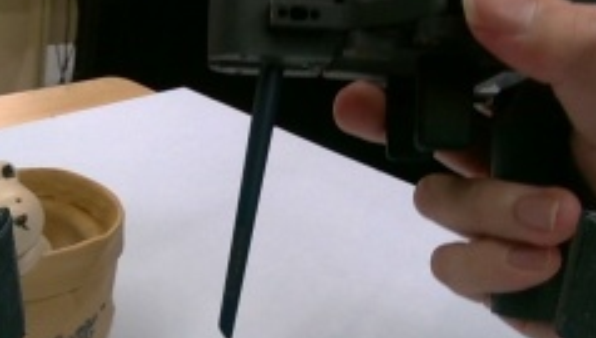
1. I'd like the distance from the camera to the surface at [559, 6]. (Unit: millimeters) Answer in JSON.
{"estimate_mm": 155}
2. the camera and the surface at [364, 18] less than 200 mm apart? Answer in JSON.
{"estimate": true}
3. Between the surface at [53, 53] and the surface at [532, 181], what's closest to the camera? Answer in JSON.
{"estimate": "surface at [532, 181]"}
